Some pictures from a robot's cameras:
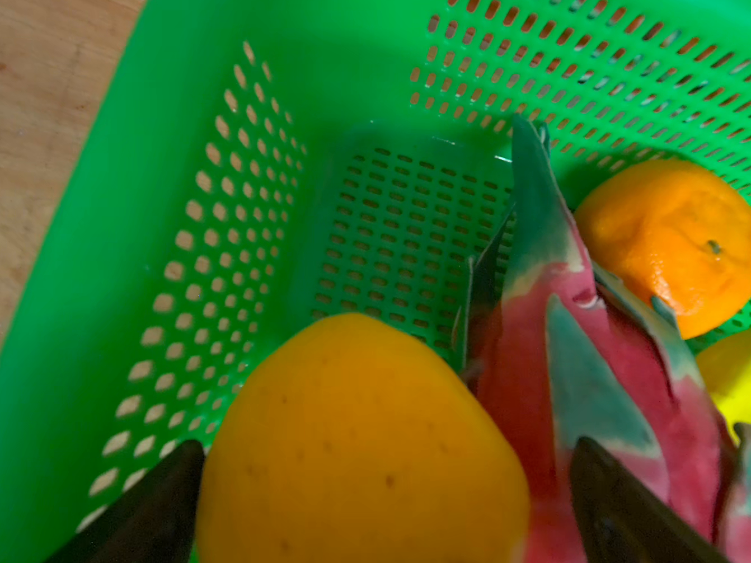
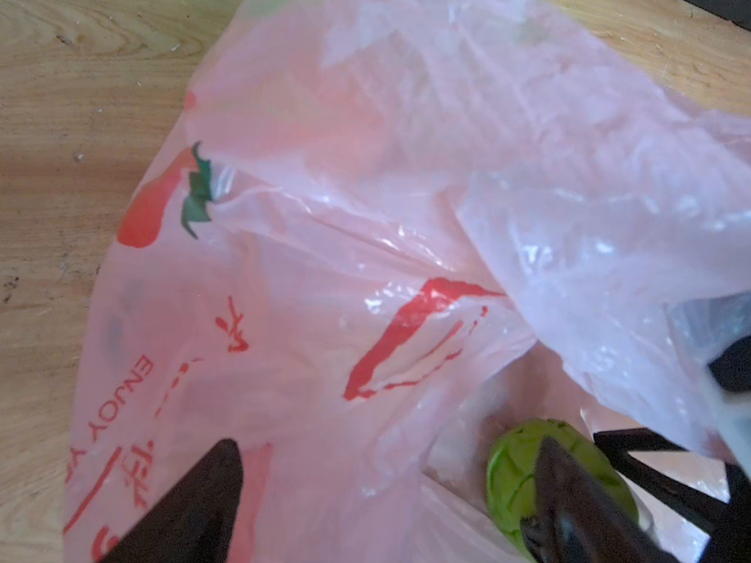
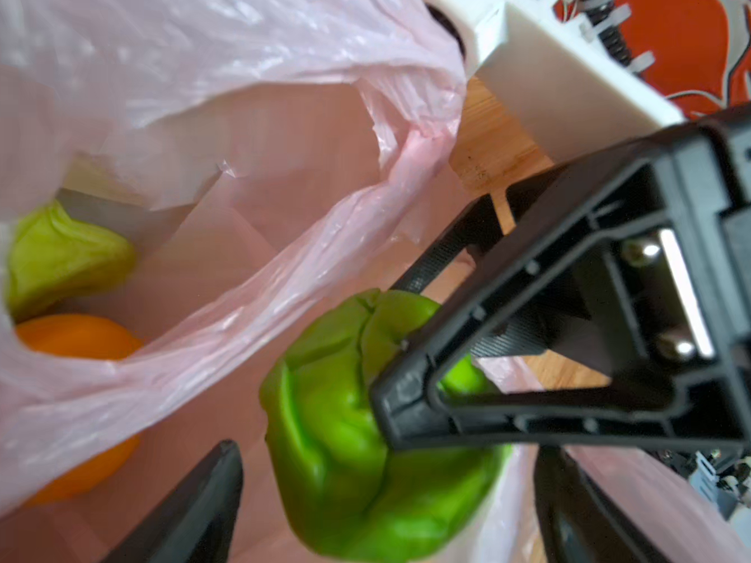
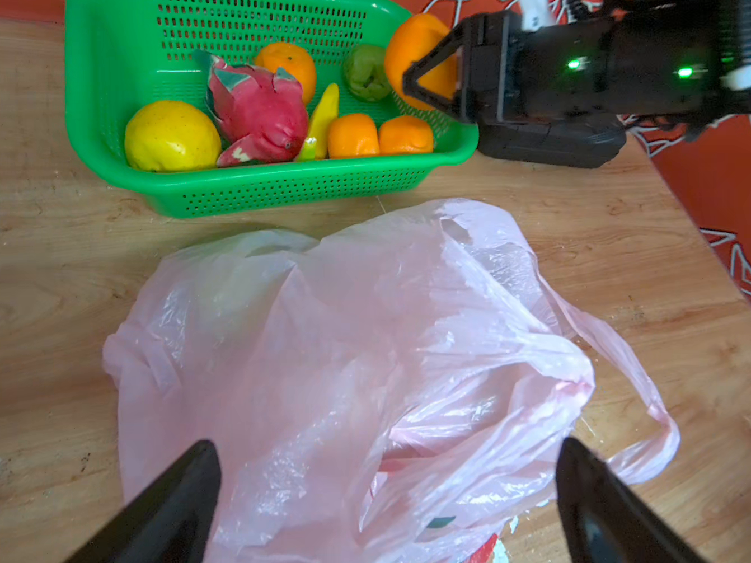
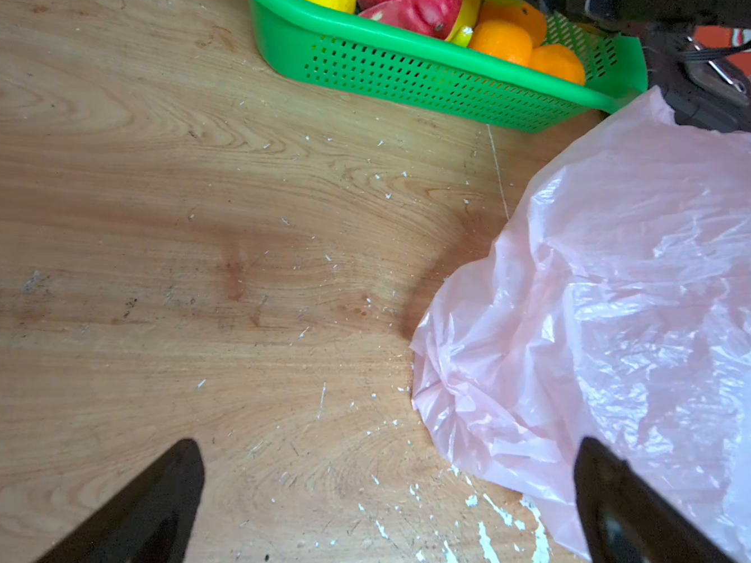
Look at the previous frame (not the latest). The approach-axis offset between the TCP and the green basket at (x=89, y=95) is 254 mm.
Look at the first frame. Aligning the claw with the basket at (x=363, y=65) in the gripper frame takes 7 mm to the left and 80 mm up.
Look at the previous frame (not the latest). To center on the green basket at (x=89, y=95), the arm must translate left.
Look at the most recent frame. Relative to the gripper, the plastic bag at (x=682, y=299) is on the right.
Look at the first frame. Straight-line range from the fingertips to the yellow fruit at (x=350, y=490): 24 mm.
